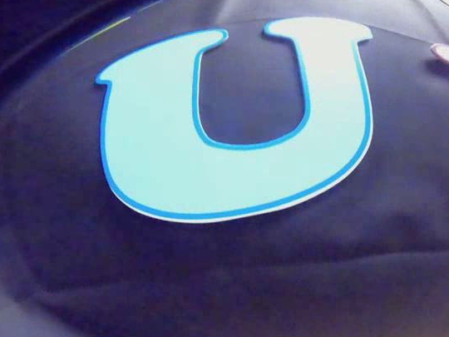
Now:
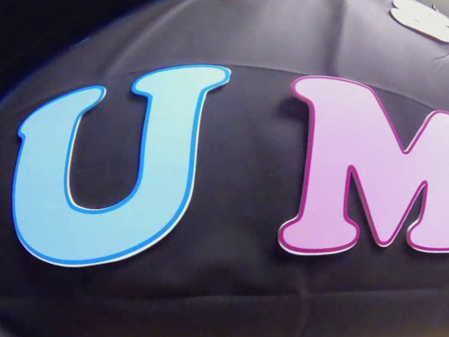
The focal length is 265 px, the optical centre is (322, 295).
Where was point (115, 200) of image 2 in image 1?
[276, 134]
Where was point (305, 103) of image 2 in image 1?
out of view
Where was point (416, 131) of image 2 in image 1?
out of view
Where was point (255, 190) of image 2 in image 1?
[433, 136]
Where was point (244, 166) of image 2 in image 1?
[417, 111]
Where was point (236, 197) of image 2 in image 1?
[417, 141]
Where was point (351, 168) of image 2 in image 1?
out of view
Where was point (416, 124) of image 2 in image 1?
out of view
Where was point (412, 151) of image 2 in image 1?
out of view
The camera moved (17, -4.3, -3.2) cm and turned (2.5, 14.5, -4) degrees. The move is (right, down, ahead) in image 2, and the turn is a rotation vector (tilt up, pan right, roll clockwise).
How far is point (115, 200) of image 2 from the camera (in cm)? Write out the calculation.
Same point in image 1: (276, 134)
Lens distortion: too large to triangulate
Estimated depth ≈ 24.1 cm
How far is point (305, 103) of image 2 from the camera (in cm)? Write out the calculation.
Same point in image 1: out of view, so can't triangulate
Estimated depth ≈ 28.0 cm
